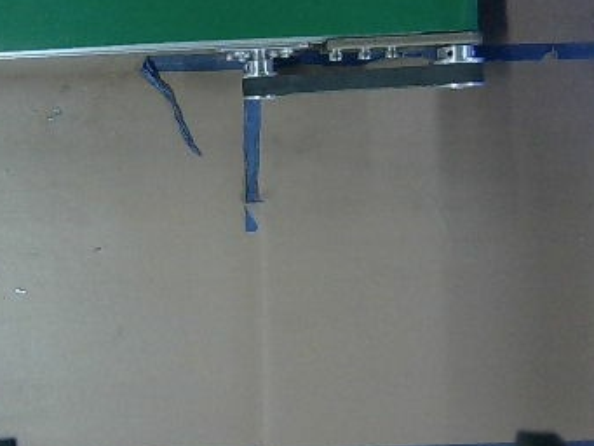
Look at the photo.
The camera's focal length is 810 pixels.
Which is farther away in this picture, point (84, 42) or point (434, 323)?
point (434, 323)

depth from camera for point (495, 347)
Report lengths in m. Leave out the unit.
0.513

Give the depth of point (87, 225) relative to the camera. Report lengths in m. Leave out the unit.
0.476

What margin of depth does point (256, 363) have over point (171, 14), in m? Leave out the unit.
0.098

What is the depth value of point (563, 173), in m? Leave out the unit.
0.505

